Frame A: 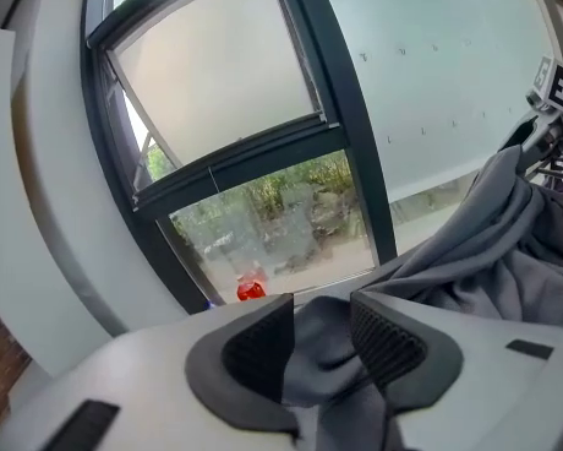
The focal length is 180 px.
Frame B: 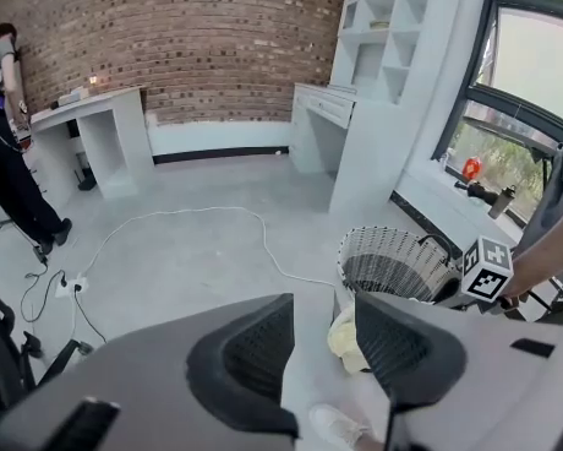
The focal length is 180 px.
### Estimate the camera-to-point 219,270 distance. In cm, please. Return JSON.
{"result_cm": 90.2}

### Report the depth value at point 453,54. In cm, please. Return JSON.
{"result_cm": 54.4}

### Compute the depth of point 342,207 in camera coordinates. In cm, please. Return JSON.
{"result_cm": 124.9}

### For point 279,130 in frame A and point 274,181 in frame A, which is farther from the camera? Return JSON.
{"result": "point 274,181 in frame A"}

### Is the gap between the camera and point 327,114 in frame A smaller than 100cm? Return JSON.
{"result": true}

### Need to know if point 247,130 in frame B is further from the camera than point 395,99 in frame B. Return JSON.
{"result": true}

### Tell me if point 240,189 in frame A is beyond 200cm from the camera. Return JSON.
{"result": false}

